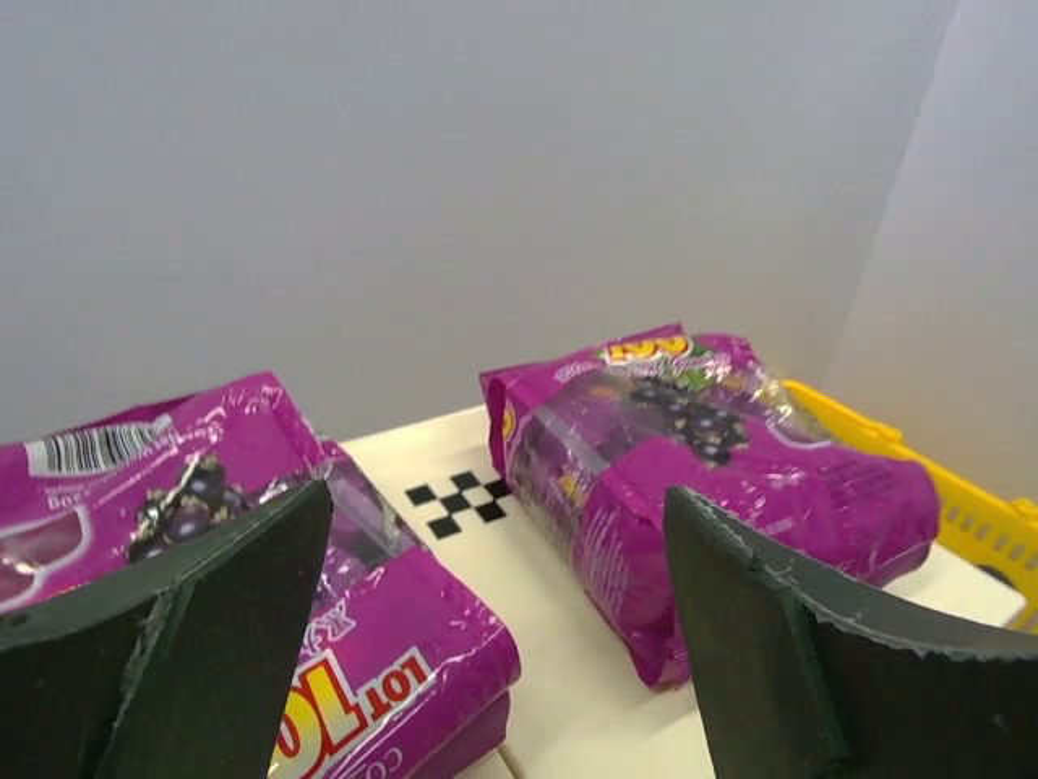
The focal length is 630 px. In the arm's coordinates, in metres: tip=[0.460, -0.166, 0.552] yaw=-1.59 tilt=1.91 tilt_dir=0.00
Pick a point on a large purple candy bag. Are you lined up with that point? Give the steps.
Large purple candy bag: at (409, 664)
Going straight down, the gripper lands at: (487, 631)
Offset right in the picture ≈ -0.020 m
Offset up in the picture ≈ -0.009 m
Picture right, in the arm's axes = (cos(yaw), sin(yaw)) = (cos(-1.59), sin(-1.59)) = (-0.019, -1.000)
Picture up, in the arm's axes = (-sin(yaw), cos(yaw)) = (1.000, -0.019)
Move = offset right · picture right + offset up · picture up = -0.020 · (-0.019, -1.000) + (-0.009) · (1.000, -0.019) = (-0.009, 0.020) m
New position = tip + move = (0.460, -0.166) + (-0.009, 0.020) = (0.451, -0.146) m
Length of the move = √((-0.009)² + 0.020²) = 0.022 m
Lined up (within 0.02 m)? 0.022 ≥ 0.02, so no
